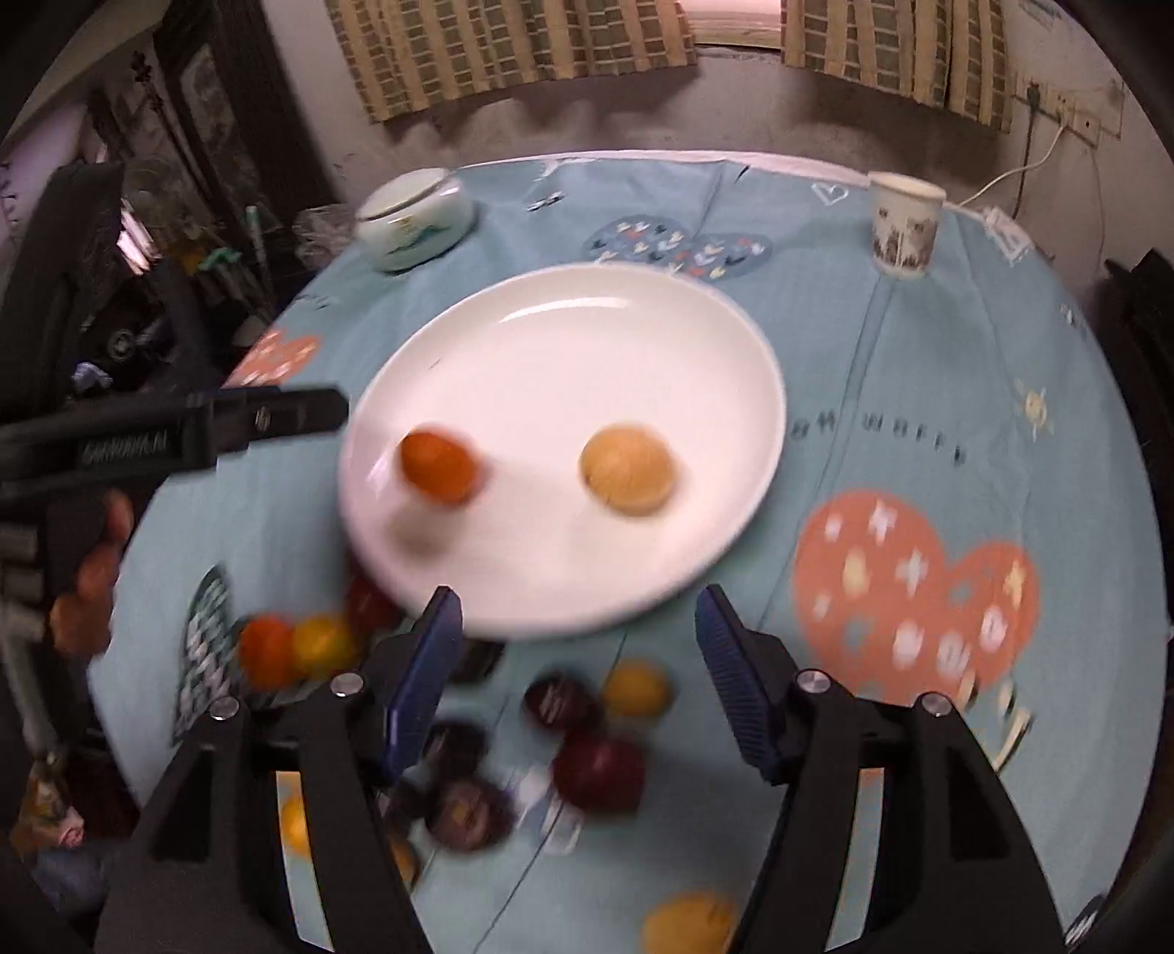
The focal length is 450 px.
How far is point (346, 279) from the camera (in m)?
0.448
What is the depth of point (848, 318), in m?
0.268
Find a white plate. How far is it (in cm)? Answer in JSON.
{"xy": [573, 346], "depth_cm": 29.3}
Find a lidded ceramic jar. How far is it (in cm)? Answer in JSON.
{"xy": [413, 219], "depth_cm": 37.8}
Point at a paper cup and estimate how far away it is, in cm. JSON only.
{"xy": [905, 221], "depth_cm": 24.3}
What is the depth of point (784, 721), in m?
0.067
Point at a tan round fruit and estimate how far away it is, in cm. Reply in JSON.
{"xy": [628, 470], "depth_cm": 19.9}
